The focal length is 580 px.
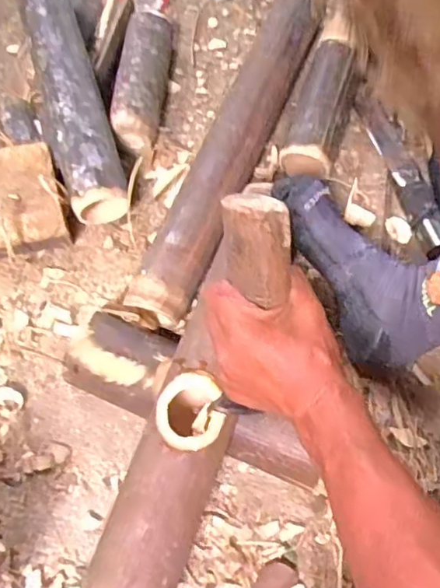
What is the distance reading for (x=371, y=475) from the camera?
359mm

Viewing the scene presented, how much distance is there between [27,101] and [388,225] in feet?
1.571

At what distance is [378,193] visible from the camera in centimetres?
68.3

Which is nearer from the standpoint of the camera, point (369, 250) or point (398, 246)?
point (369, 250)

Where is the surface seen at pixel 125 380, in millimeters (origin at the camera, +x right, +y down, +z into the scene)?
(-90, 83, 568)

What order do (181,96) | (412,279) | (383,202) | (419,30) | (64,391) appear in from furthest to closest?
(181,96), (383,202), (64,391), (412,279), (419,30)

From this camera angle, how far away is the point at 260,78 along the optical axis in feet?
2.277

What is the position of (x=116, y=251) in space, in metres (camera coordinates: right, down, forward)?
(-0.116, -0.048, 0.664)

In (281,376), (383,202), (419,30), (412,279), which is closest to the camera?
(419,30)

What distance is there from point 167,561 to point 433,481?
27.3 cm

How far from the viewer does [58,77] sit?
2.150 feet

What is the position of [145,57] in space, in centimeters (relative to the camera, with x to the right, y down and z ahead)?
(-9.1, -29.1, 71.4)

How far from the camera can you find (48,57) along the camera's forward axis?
2.177ft

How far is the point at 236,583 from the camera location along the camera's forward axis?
544mm

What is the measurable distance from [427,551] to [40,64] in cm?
62.8

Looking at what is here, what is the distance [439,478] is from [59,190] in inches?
19.51

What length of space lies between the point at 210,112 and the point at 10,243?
304mm

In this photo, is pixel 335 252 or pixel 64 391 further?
pixel 64 391

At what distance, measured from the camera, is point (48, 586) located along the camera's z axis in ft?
1.769

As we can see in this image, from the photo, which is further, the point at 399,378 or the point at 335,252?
the point at 399,378

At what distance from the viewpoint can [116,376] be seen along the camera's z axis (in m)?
0.569

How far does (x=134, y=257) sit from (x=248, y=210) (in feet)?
0.956

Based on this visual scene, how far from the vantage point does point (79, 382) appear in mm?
583
